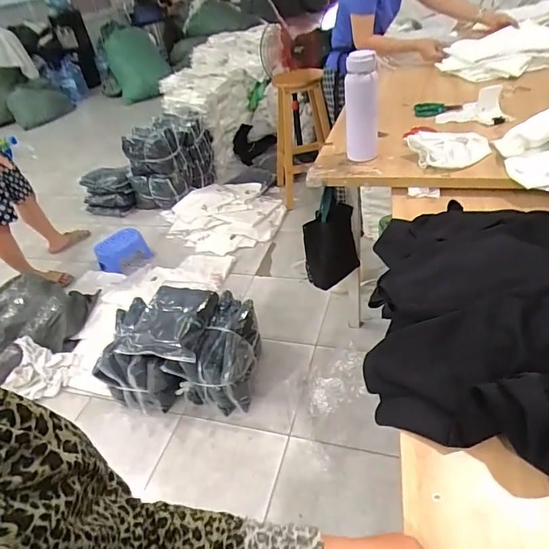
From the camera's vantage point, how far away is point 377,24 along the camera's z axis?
2.12 m

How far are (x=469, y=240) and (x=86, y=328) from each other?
4.934 feet

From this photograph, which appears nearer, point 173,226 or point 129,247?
point 129,247

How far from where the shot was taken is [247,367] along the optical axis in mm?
1462

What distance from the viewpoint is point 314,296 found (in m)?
1.89

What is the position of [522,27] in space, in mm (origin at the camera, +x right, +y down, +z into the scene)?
(1091, -1085, 1885)

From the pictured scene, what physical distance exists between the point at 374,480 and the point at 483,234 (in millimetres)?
811

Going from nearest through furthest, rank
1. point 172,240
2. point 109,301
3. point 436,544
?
1. point 436,544
2. point 109,301
3. point 172,240

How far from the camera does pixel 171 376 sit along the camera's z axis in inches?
56.38

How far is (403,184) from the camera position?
107.1 centimetres

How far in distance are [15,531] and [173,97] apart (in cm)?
283.0

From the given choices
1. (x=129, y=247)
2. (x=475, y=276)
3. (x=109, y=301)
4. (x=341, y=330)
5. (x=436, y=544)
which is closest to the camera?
(x=436, y=544)

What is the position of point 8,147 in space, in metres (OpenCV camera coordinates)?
(-1.183, -0.565, 1.908)

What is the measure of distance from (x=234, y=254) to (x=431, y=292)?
1533 millimetres

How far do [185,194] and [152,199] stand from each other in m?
0.20

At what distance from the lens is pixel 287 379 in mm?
1569

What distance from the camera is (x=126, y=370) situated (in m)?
1.42

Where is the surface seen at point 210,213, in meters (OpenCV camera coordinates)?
(-0.355, -0.340, 2.380)

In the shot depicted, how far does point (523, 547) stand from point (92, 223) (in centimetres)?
267.9

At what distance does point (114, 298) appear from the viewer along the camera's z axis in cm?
188.8

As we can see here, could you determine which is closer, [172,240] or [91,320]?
[91,320]

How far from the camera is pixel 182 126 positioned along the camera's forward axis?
249.3 cm

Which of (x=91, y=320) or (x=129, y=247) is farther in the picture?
(x=129, y=247)
